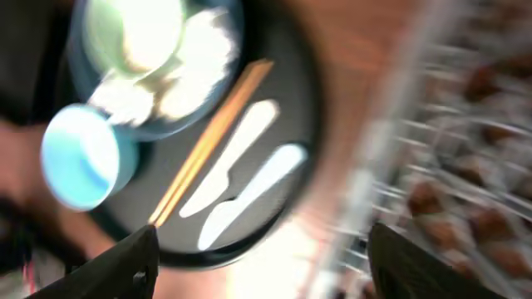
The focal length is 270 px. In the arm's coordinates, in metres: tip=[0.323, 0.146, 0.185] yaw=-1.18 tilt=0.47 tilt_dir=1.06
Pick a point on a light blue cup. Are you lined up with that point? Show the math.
Light blue cup: pixel (89, 154)
Spot straight below the gripper: (320, 170)
Error right in the image ≈ -0.307 m
Error up in the image ≈ 0.009 m
Image right, in the arm's axes = (cos(yaw), sin(yaw)) = (cos(-1.18), sin(-1.18)) = (0.381, -0.925)
Image up, in the arm's axes = (-sin(yaw), cos(yaw)) = (0.925, 0.381)
Move = error right · image right + error up · image up = -0.307 · (0.381, -0.925) + 0.009 · (0.925, 0.381) = (-0.109, 0.287) m
New position = tip + move = (0.323, 0.146) + (-0.109, 0.287) = (0.214, 0.433) m
Length of the move = √((-0.109)² + 0.287²) = 0.307 m
Lined up (within 0.02 m)? 0.307 ≥ 0.02, so no
